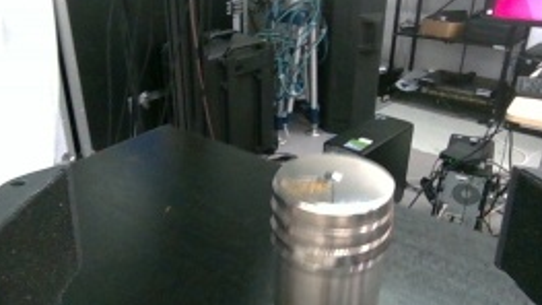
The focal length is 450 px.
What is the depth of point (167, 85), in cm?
221.5
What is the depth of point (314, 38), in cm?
232.5
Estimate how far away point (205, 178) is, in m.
0.32
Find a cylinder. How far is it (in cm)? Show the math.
Location: (330, 270)
Opposite edges: (275, 272), (380, 278)
Apparent size = √((380 − 275)² + (278 − 272)²) = 105 px
True size ≈ 3.6 cm
Distance = focal length × true size / apparent size = 450 × 3.6 / 105 = 15.4 cm
